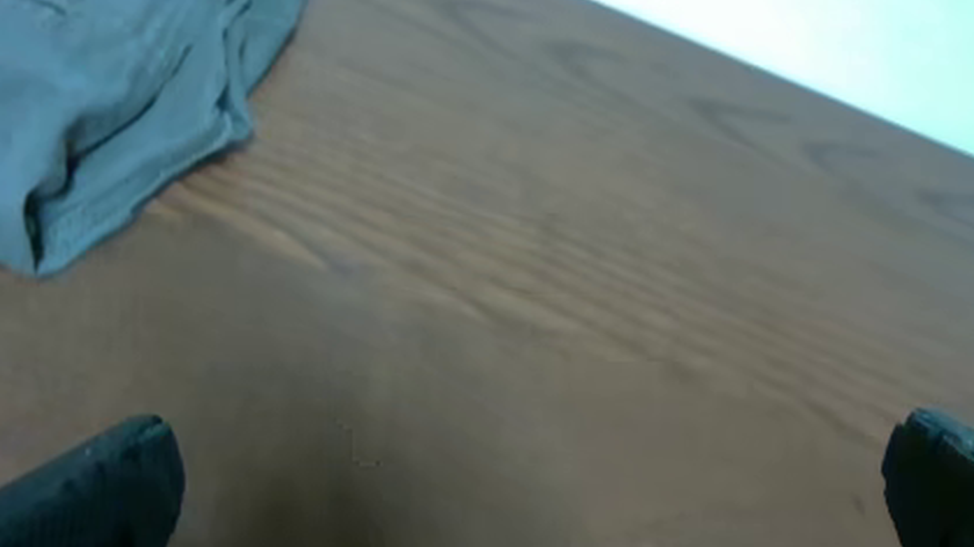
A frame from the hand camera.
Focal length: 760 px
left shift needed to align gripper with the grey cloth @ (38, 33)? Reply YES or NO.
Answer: YES.
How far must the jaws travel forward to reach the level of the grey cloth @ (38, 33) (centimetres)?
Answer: 24.5 centimeters.
